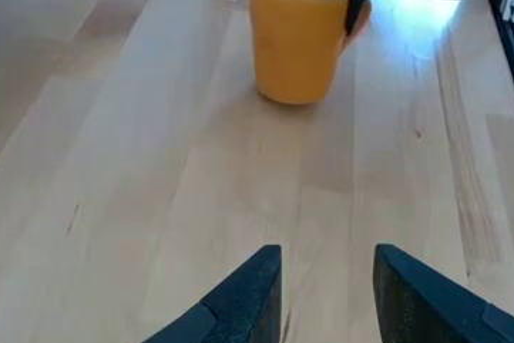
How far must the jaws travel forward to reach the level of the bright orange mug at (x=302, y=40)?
Approximately 0.304 meters.
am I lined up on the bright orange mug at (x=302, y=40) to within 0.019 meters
No
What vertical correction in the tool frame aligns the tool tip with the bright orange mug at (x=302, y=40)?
Up by 0.035 meters.
